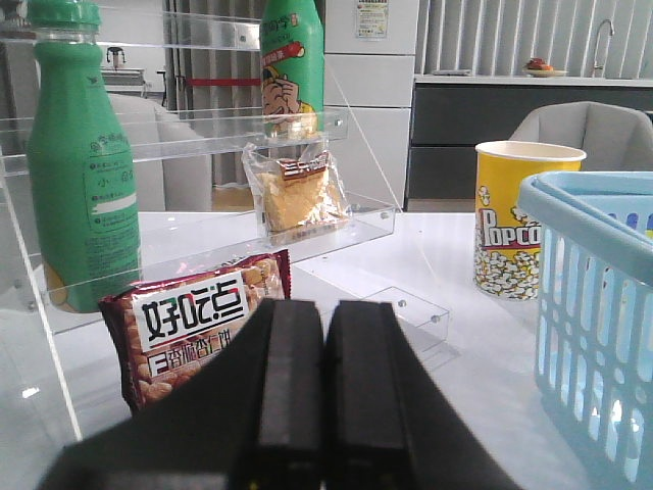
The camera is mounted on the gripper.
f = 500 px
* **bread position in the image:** (299,199)
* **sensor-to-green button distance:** not in view
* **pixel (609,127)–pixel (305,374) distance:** 69.1 inches
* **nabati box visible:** no
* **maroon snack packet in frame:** yes
